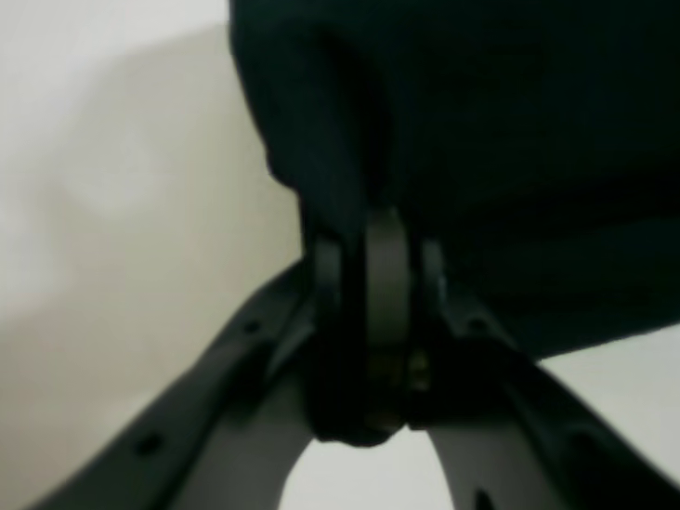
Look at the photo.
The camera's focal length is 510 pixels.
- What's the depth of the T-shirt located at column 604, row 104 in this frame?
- Roughly 0.169 metres.
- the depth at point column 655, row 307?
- Maybe 0.167 metres.
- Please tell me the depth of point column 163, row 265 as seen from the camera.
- Somewhere near 0.191 metres.
